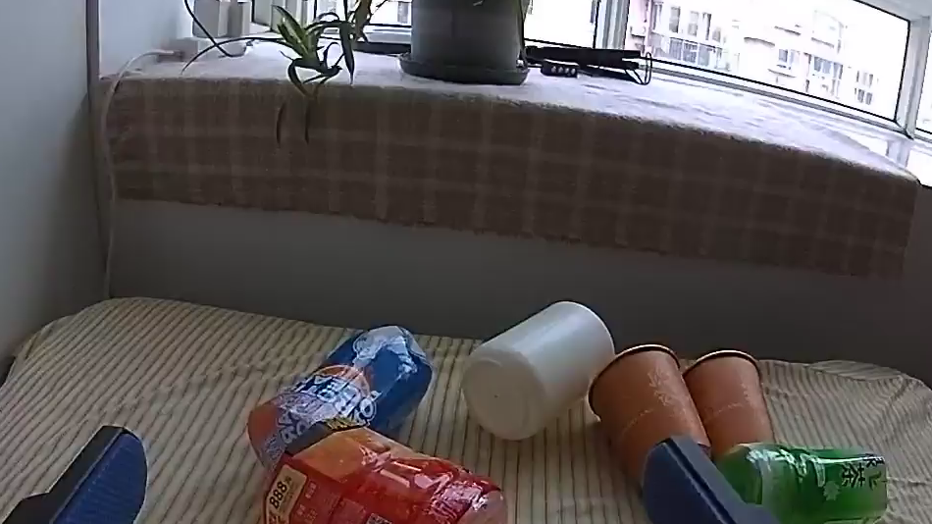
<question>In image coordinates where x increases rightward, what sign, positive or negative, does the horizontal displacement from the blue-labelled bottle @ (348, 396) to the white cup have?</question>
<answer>positive</answer>
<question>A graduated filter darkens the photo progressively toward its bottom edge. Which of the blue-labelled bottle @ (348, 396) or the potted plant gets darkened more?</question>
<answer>the blue-labelled bottle</answer>
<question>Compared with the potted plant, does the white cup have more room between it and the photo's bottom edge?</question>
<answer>no</answer>
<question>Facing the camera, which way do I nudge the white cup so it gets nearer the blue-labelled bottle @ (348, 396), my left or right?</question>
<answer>right</answer>
